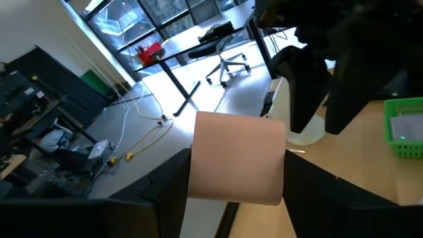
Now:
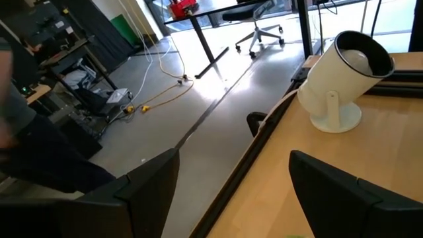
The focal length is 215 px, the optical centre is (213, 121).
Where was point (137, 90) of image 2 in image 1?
[118, 139]
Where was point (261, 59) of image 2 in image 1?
[232, 87]
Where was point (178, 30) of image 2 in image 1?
[149, 74]
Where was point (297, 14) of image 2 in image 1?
[254, 42]
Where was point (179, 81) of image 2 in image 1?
[159, 122]
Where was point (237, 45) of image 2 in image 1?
[207, 78]
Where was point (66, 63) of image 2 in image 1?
[40, 127]
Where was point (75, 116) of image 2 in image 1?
[55, 180]
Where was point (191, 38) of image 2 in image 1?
[162, 79]
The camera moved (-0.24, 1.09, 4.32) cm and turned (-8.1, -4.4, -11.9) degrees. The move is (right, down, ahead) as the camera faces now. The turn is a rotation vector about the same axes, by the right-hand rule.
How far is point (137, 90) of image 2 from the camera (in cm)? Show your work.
Match in image 1: (118, 139)
Lens distortion: small
With the camera's turn undone = (118, 139) rotated by (8.1, 4.4, 11.9) degrees = (138, 91)
Shift in x = 138 − 137 = 1 px, too small to triangulate
Depth ≈ 343.9 cm
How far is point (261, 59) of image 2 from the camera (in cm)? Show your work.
Match in image 1: (232, 87)
Lens distortion: small
With the camera's turn undone = (232, 87) rotated by (8.1, 4.4, 11.9) degrees = (260, 61)
Shift in y = 61 − 59 = 2 px, too small to triangulate
Depth ≈ 261.1 cm
